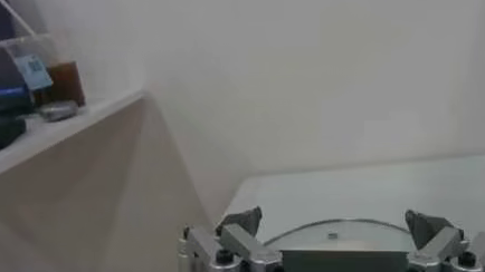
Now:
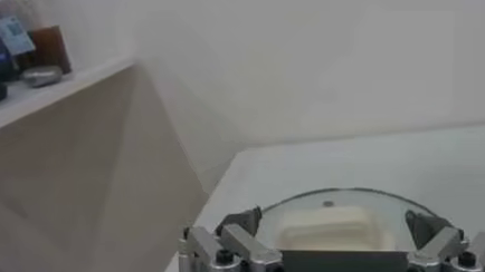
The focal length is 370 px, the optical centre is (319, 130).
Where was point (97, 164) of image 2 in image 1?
[106, 192]
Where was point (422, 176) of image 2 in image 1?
[424, 207]
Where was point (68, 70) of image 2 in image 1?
[83, 104]
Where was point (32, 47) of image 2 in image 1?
[50, 82]
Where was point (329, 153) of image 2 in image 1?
[333, 182]
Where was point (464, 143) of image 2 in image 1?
[464, 173]
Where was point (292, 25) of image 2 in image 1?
[297, 59]
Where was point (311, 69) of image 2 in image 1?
[315, 101]
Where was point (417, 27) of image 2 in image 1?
[417, 61]
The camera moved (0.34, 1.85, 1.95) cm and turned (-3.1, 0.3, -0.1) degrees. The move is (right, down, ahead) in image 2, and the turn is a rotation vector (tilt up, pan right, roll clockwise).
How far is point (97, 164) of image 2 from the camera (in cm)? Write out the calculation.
In image 1: (106, 192)
Lens distortion: small
Without the rotation = (106, 192) rotated by (3.1, -0.3, 0.1) degrees = (105, 171)
Disparity in x = 105 - 97 = 8 px, too small to triangulate
Depth by eye ≈ 77.8 cm
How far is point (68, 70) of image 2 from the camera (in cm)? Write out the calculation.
In image 1: (83, 104)
Lens distortion: small
Without the rotation = (83, 104) rotated by (3.1, -0.3, 0.1) degrees = (79, 83)
Disparity in y = 83 - 70 = 13 px
Pixels from centre = 83 - 130 = -47 px
Depth = (focal length × move down - pixels from centre × move ahead) / disparity = (370 × 1.85 - (-47) × 1.95) / 13 = (684.5 - (-91.65)) / 13 = 776.15 / 13 = 59.7 cm
